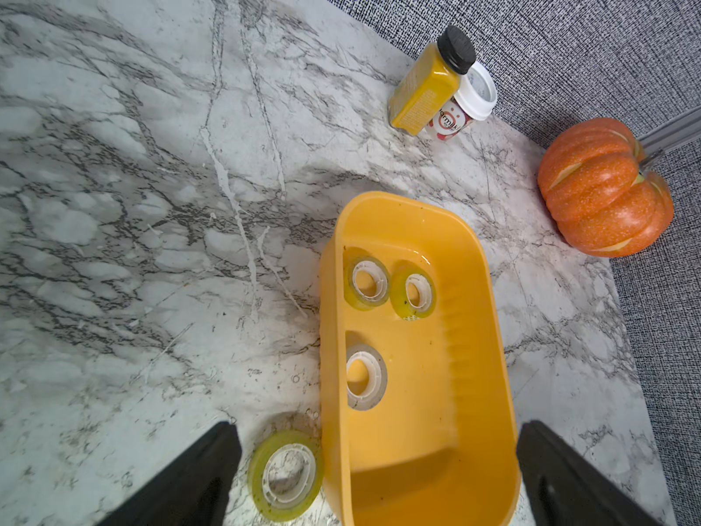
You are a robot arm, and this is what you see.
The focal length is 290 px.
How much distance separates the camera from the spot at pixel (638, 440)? The camera is 43.7 cm from the spot at pixel (638, 440).
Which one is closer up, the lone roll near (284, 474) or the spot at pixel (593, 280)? The lone roll near (284, 474) is nearer.
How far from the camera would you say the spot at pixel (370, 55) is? Somewhere near 37.5 cm.
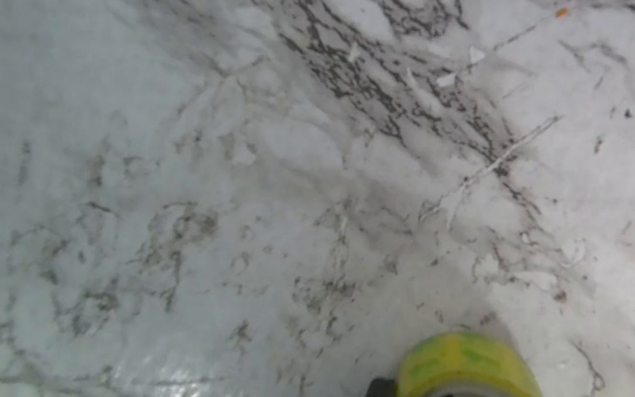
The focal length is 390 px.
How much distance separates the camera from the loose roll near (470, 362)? The camera is 7.5 cm from the loose roll near (470, 362).
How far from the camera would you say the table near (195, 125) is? Somewhere near 8.8 cm.
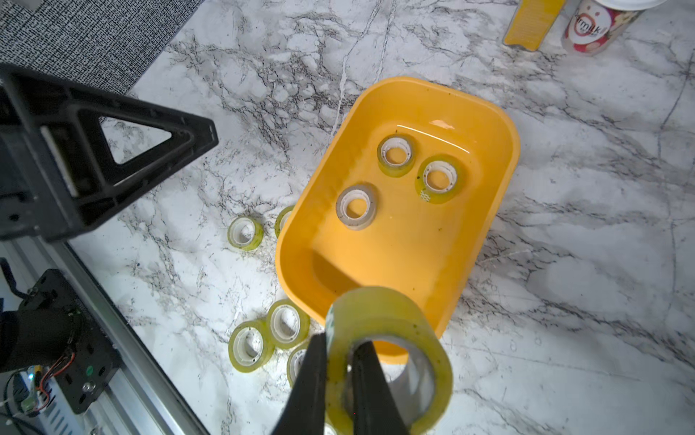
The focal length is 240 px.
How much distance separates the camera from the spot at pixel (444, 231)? The camera is 27.0 cm from the spot at pixel (444, 231).
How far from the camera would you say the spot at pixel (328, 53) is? Somewhere near 38.8 cm.
